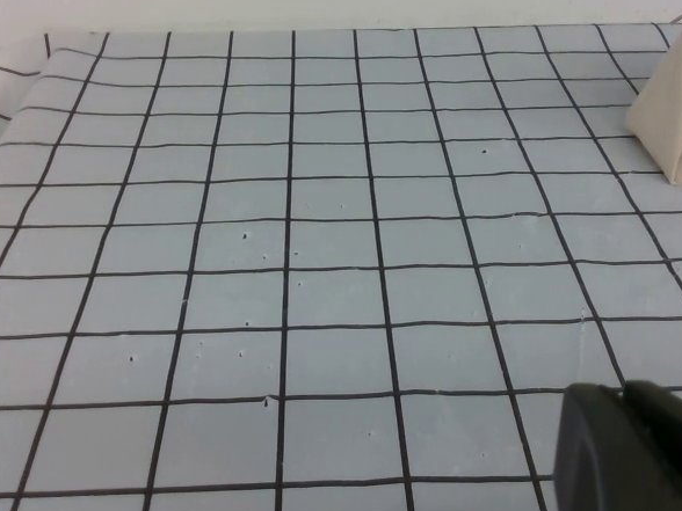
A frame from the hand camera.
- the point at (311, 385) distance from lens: 32.4 centimeters
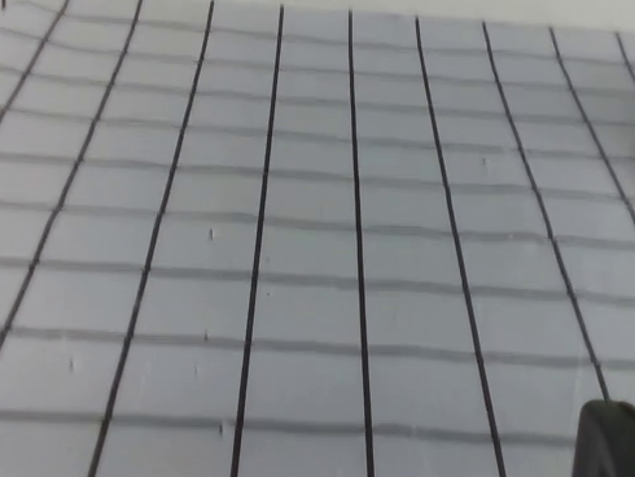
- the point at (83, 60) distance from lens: 52.6 centimeters
